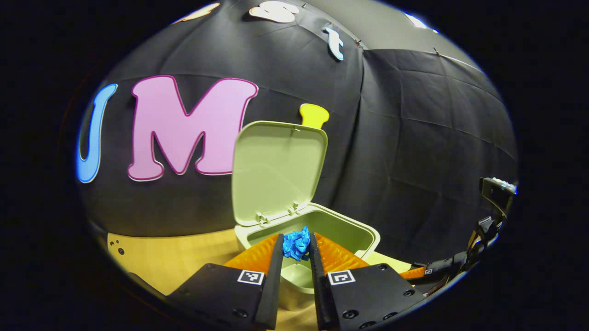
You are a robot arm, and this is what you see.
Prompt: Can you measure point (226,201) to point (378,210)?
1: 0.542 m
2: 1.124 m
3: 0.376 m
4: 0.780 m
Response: 4

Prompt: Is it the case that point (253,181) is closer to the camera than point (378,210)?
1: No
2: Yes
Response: 2

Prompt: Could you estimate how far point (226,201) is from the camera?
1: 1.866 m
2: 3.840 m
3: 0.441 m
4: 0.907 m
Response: 3

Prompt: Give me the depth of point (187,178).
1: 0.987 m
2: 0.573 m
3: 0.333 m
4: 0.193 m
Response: 3

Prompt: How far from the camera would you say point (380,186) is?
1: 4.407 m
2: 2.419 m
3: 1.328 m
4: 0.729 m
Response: 4

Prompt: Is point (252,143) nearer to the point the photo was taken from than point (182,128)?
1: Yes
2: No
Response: 1

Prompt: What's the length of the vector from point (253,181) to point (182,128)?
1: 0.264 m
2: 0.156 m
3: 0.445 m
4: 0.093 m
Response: 1

